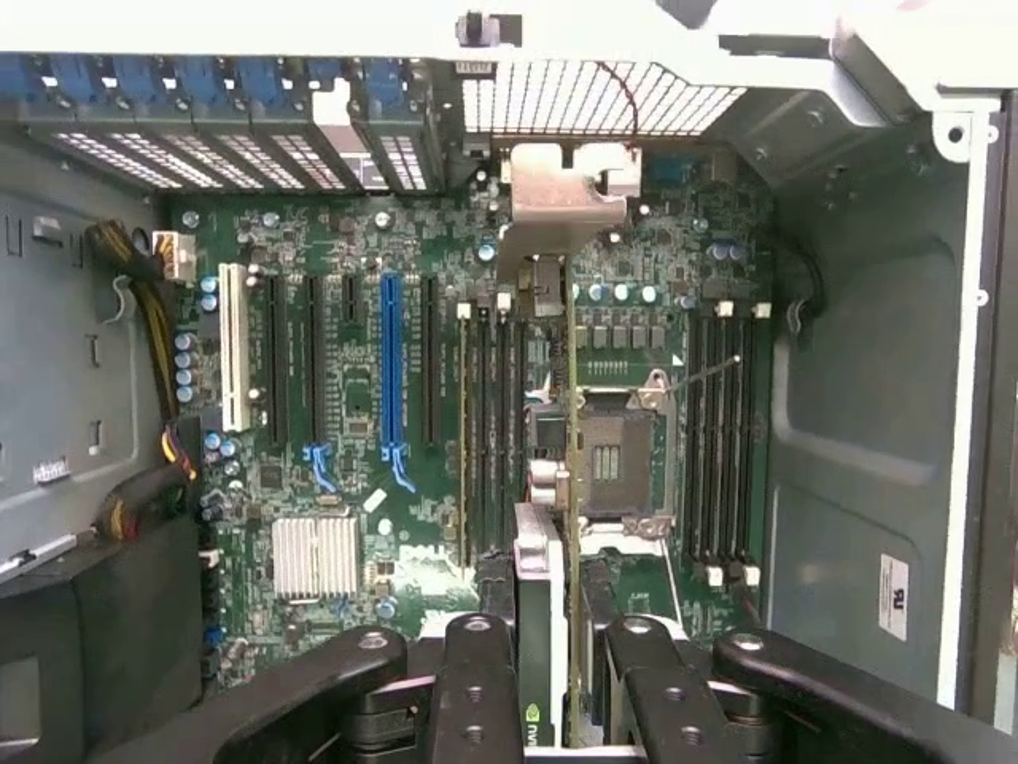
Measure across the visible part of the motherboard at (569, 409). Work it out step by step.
True span: about 30.9 cm
Opposite edges: (203, 441), (769, 393)
Span in pixels = sqrt((769 - 203)^2 + (441 - 393)^2) = 568 px
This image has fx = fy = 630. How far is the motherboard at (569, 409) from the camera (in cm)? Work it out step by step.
Distance = focal length * true span / span in pixels = 630 * 30.9 / 568 = 34.3 cm
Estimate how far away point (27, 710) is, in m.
0.215
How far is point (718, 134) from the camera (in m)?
0.291
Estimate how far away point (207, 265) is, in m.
0.329
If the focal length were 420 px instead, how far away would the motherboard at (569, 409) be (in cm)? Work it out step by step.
Distance = focal length * true span / span in pixels = 420 * 30.9 / 568 = 22.8 cm
